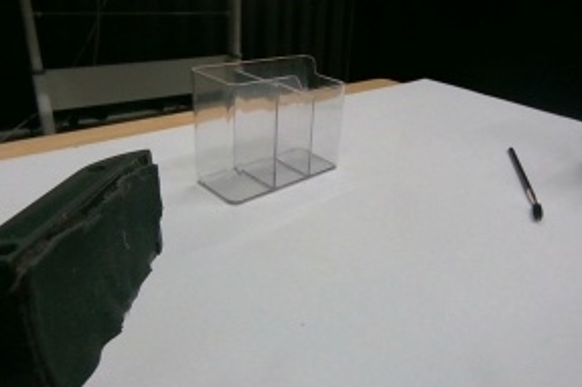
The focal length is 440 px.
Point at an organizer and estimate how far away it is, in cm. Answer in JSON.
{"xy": [270, 126], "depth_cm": 35.8}
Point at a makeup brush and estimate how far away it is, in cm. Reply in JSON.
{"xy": [524, 185], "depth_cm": 43.7}
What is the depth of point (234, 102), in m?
0.328
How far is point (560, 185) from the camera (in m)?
0.451
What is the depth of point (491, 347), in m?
0.245
